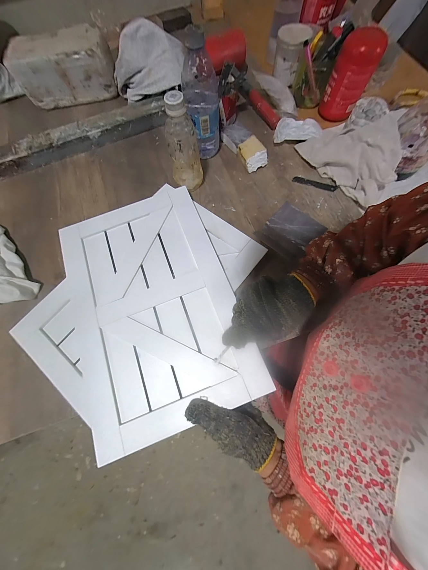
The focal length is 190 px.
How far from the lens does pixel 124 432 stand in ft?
0.920

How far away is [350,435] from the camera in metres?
0.174

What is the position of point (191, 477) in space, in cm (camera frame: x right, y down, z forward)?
(-11.8, 98.8, 99.1)

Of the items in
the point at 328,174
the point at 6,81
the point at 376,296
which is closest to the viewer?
the point at 376,296

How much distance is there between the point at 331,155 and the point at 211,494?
1455 mm

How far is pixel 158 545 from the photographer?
2.948 ft

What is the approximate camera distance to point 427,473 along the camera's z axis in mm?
136

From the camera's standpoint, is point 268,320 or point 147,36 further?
point 147,36

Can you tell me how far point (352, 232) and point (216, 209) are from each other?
26.2 centimetres

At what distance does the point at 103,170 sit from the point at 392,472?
677mm

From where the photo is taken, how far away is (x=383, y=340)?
178 millimetres

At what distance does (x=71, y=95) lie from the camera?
53.9cm

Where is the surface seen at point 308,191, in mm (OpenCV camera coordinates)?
(212, -210, 433)

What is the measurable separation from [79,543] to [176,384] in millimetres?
1401

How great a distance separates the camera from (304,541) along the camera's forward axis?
220 mm

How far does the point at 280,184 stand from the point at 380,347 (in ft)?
1.279

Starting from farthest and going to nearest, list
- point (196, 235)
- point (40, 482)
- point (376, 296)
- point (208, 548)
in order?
point (40, 482)
point (208, 548)
point (196, 235)
point (376, 296)

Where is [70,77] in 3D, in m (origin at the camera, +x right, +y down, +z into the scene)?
(-0.379, -0.547, 0.509)

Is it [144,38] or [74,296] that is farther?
[144,38]

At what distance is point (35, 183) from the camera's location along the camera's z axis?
481 millimetres

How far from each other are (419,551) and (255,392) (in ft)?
0.585

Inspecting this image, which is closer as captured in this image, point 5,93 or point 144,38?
point 144,38

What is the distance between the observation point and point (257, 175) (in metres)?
0.452
